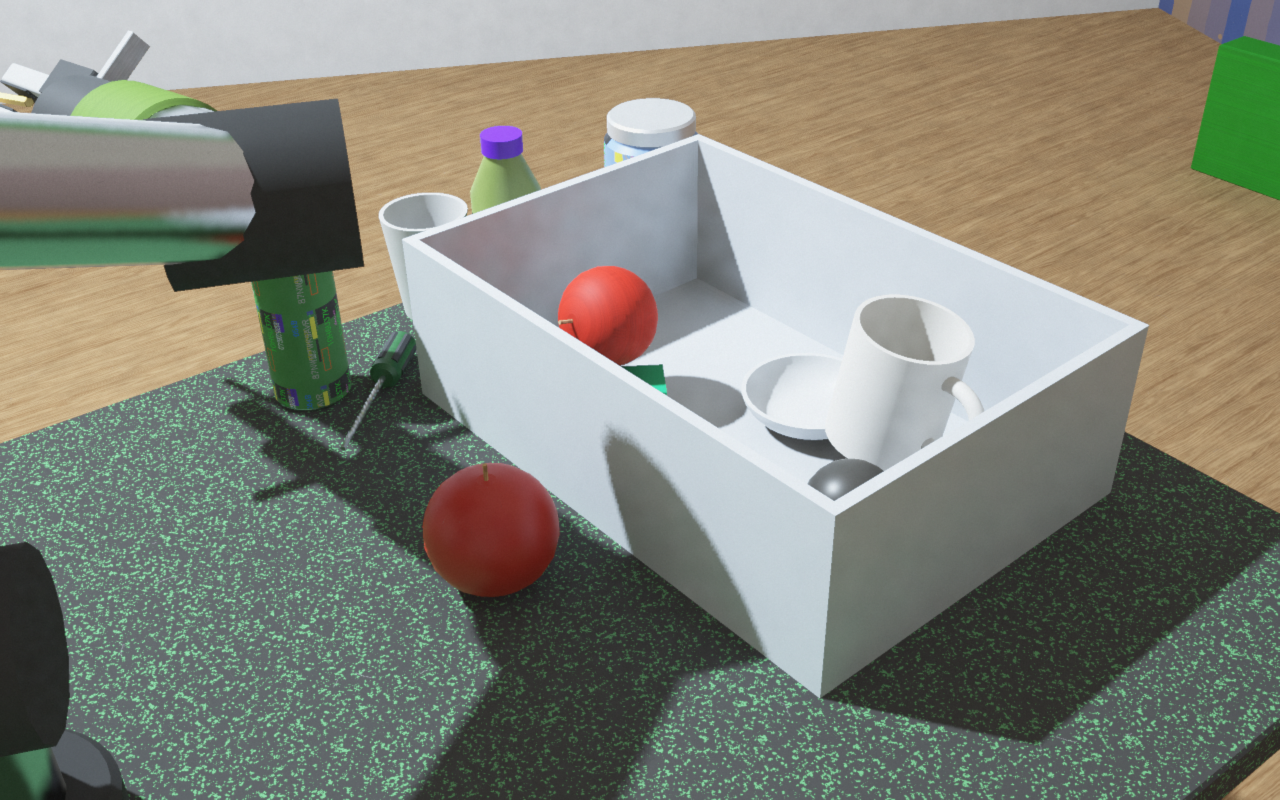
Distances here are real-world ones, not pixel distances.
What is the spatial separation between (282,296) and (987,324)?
45.1cm

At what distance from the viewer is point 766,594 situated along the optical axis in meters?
0.67

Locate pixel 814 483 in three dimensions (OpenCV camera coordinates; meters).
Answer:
(0.099, 0.047, 0.741)

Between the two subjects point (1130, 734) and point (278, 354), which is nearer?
point (1130, 734)

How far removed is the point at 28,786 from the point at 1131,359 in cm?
60.2

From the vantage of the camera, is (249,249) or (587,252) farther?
(587,252)

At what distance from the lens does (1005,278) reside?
800 mm

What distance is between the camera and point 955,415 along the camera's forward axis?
876 mm

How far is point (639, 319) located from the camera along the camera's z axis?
0.84 m

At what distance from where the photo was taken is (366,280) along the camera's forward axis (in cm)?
282.5

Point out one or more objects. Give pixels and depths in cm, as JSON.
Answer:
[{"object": "screwdriver", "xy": [386, 371], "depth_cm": 91.0}, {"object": "can", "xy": [303, 340], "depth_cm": 86.4}]

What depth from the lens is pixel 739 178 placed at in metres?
0.96

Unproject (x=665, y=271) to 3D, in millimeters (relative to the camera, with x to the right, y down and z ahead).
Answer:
(20, -100, 1015)

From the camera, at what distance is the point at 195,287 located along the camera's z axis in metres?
0.63

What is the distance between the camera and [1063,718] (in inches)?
25.89

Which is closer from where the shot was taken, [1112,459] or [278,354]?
[1112,459]

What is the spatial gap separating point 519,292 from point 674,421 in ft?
0.92

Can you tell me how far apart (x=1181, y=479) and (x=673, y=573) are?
333 mm
